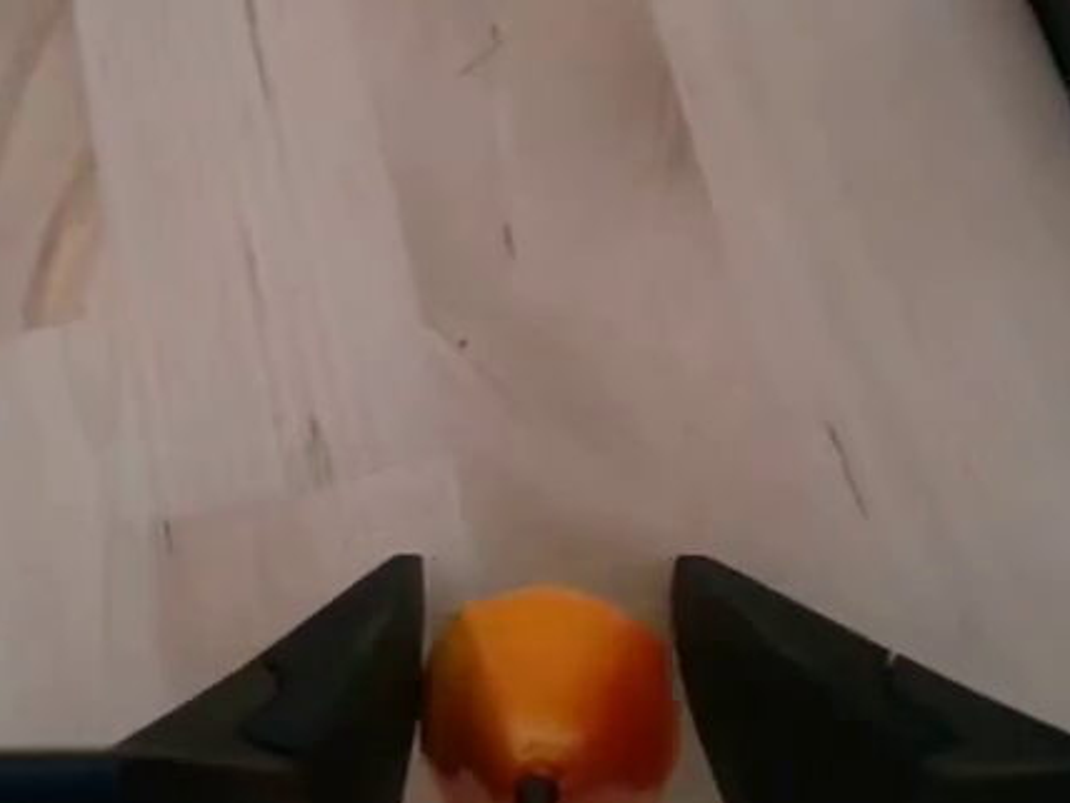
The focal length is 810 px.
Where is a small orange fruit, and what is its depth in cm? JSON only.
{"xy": [548, 711], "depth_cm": 8.7}
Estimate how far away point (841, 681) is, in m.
0.07
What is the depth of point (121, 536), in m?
0.12
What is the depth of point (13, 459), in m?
0.12
